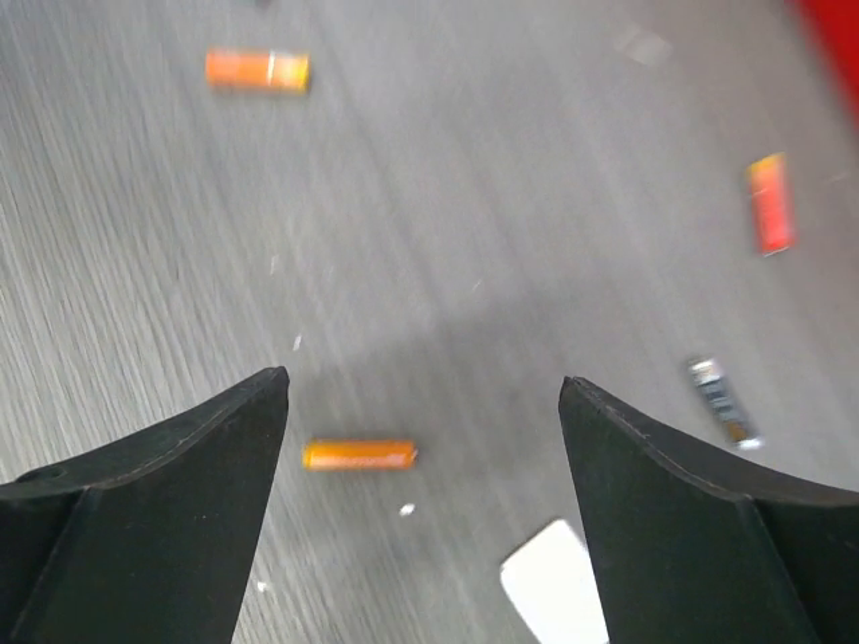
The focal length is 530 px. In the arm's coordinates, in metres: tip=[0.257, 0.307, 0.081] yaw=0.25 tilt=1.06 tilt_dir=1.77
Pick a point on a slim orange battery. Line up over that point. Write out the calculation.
Slim orange battery: at (324, 455)
Where the gripper would land: (408, 394)
Gap right in the picture ≈ -0.032 m
Gap up in the picture ≈ -0.024 m
Picture right, in the arm's axes = (cos(yaw), sin(yaw)) = (cos(0.25), sin(0.25)) = (0.969, 0.247)
Picture up, in the arm's axes = (-sin(yaw), cos(yaw)) = (-0.247, 0.969)
Move = gap right × picture right + gap up × picture up = -0.032 × (0.969, 0.247) + (-0.024) × (-0.247, 0.969) = (-0.025, -0.031) m
Goal = tip + move = (0.257, 0.307) + (-0.025, -0.031) = (0.232, 0.276) m
Length of the move = √((-0.025)² + (-0.031)²) = 0.040 m
Lined up already (within 0.02 m)? 0.040 ≥ 0.02, so no
